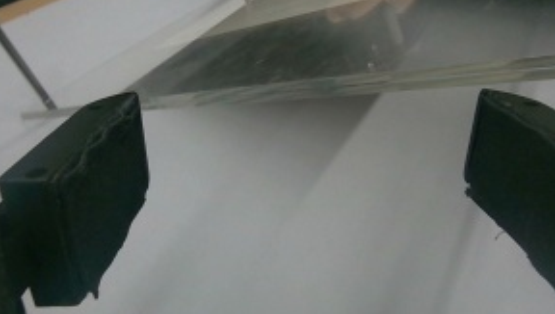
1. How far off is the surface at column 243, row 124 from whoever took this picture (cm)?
About 25.2 cm.
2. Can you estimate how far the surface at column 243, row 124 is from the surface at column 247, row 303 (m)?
The distance is about 0.114 m.
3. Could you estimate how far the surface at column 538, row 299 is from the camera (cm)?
Close to 16.2 cm.
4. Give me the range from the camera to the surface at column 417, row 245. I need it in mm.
183 mm, roughly.
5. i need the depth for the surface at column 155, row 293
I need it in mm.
Close to 175 mm.
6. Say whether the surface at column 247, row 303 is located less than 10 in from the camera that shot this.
Yep.
